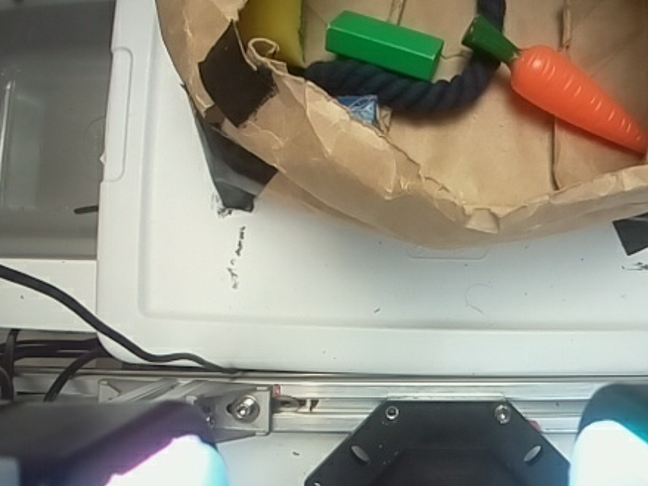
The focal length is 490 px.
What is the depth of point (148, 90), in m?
0.29
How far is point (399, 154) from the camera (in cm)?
16.1
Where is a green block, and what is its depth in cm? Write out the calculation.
Position in the image: (406, 52)
Endpoints: (327, 28), (438, 61)
Size in pixels = sqrt((438 - 327)**2 + (61 - 28)**2) = 116 px
True size ~ 6.2 cm
Distance = focal length * true size / size in pixels = 490 * 6.2 / 116 = 26.2 cm
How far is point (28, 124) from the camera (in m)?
0.35
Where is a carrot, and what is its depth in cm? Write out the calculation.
Position in the image: (546, 79)
Endpoints: (545, 109), (572, 64)
Size in pixels = sqrt((572 - 545)**2 + (109 - 64)**2) = 52 px
True size ~ 2.7 cm
Distance = focal length * true size / size in pixels = 490 * 2.7 / 52 = 25.4 cm
